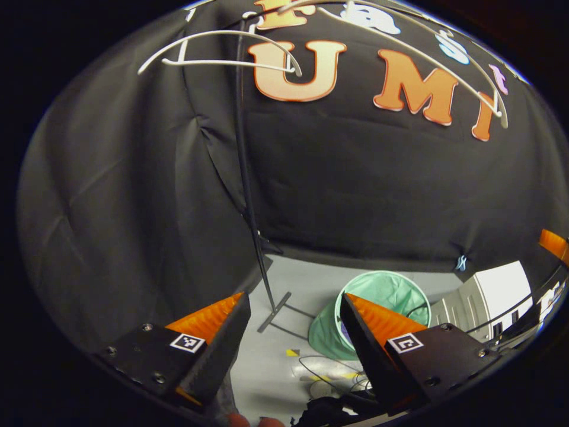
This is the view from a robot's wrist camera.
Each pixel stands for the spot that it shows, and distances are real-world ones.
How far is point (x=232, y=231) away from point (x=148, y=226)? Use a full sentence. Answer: Measured in 3D, the distance from point (x=232, y=231) to point (x=148, y=226) is 19.8 inches.
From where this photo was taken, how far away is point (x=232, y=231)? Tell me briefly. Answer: The camera is separated from point (x=232, y=231) by 38.3 inches.
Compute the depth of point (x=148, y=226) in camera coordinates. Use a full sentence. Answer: The distance from the camera to point (x=148, y=226) comes out to 19.8 inches.
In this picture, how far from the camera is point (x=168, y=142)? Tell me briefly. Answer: The range from the camera to point (x=168, y=142) is 21.9 inches.
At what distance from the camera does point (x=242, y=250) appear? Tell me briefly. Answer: Point (x=242, y=250) has a depth from the camera of 41.9 inches.
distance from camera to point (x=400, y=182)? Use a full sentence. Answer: The distance from the camera to point (x=400, y=182) comes out to 24.0 inches.
